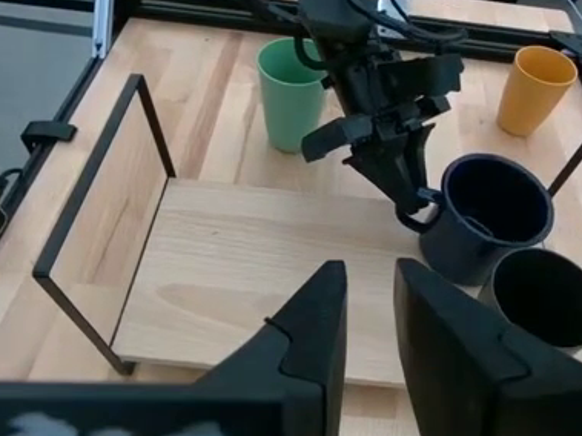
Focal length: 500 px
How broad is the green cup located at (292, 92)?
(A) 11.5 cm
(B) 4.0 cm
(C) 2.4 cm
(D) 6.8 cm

D

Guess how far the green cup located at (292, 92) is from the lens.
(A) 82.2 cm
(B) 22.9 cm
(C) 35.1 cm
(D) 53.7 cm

D

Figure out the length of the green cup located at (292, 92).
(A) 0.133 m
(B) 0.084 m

A

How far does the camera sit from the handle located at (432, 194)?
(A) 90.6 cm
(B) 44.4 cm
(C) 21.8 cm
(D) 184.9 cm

B

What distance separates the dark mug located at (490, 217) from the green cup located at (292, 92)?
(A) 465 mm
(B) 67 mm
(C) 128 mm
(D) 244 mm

D

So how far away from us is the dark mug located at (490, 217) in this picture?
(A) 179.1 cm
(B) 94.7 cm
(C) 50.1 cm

C

